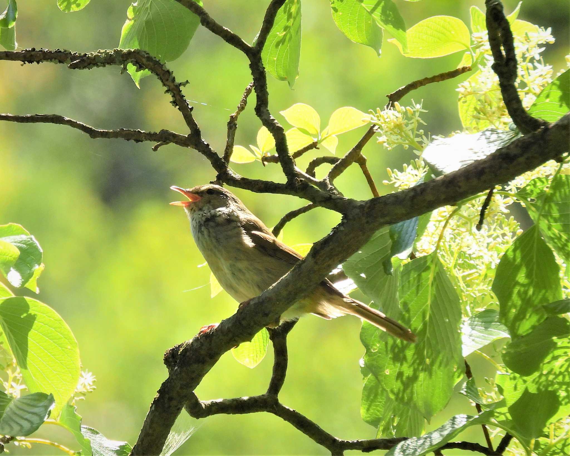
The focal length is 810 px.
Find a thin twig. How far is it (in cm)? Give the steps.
Position in the image: (479, 409)
Endpoints: (464, 359), (491, 450)
Apparent size = √((491 - 464)² + (450 - 359)²) = 95 px
True size ≈ 4.7 cm
Distance from the camera = focal length × true size / apparent size = 810 × 4.7 / 95 = 40.1 cm
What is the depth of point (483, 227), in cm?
37.2
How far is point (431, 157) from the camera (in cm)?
30.8
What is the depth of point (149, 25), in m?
0.386
